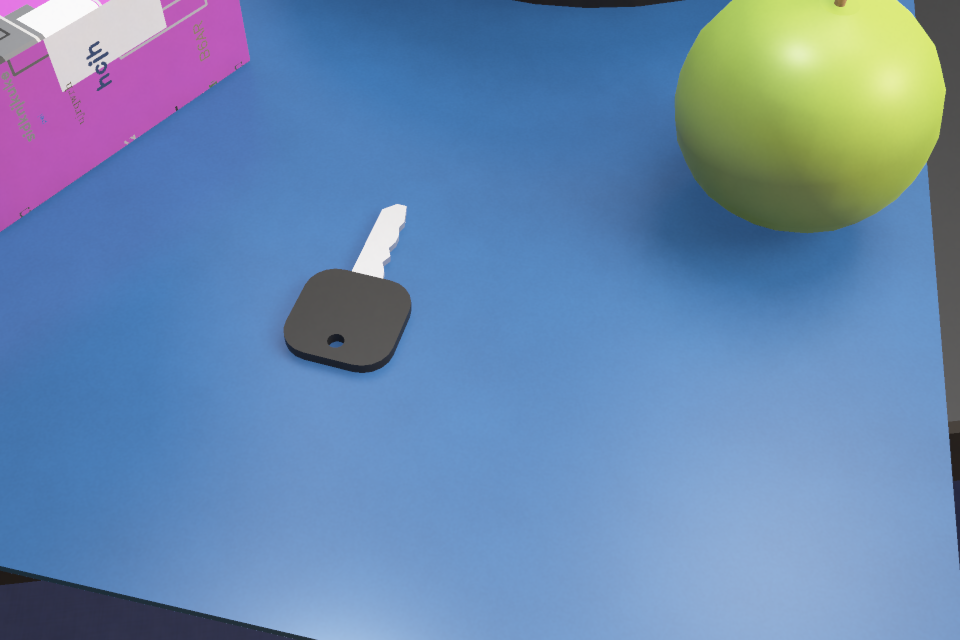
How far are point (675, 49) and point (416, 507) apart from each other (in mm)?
175

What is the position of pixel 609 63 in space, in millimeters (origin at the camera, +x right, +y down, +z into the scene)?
(39, -78, 308)

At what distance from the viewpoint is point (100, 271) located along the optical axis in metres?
0.250

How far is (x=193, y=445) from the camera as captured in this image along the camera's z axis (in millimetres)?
220

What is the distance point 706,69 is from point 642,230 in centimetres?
4.5

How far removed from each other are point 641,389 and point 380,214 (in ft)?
0.267

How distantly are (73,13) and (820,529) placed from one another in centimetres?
20.8

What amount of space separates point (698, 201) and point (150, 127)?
0.152 meters

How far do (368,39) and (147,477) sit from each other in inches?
6.24

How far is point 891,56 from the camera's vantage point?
0.223 m

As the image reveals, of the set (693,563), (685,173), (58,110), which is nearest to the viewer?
(693,563)

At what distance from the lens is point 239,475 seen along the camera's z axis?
0.706 feet

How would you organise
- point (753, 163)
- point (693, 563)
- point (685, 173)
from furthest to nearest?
point (685, 173)
point (753, 163)
point (693, 563)

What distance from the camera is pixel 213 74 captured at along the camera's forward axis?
29.3 centimetres

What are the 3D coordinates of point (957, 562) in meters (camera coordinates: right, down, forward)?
(0.097, 0.049, 0.206)

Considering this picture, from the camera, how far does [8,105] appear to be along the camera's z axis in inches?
9.48

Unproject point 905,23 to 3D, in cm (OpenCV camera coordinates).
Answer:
(9.6, -6.7, 22.9)

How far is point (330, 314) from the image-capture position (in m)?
0.240

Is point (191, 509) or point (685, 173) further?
point (685, 173)

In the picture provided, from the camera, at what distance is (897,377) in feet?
0.773

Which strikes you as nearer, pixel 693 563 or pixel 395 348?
pixel 693 563

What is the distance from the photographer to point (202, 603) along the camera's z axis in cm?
19.7

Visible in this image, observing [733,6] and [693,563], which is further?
[733,6]
